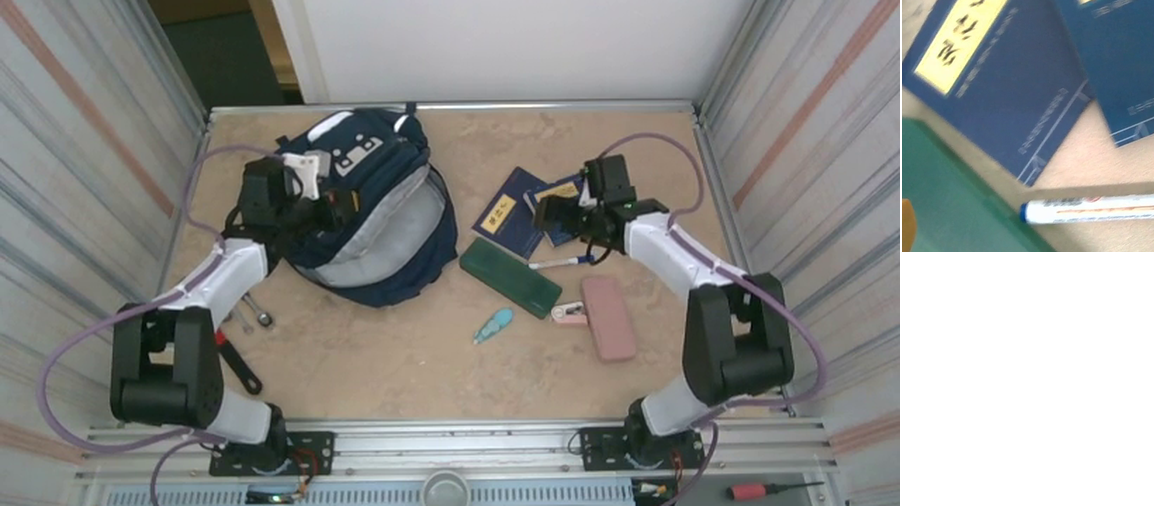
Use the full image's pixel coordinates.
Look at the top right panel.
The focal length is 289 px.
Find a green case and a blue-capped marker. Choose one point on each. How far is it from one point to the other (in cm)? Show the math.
Green case: at (949, 230), depth: about 17.9 cm
Blue-capped marker: at (1139, 206), depth: about 16.3 cm
Gap across the image: about 11.5 cm
Depth gap = 17.9 - 16.3 = 1.6 cm
Distance = sqrt(gap across the image^2 + depth gap^2) = sqrt(11.5^2 + 1.6^2) = 11.6 cm
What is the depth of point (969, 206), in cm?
17.8
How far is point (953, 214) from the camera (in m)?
0.180
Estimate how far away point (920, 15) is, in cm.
22.9
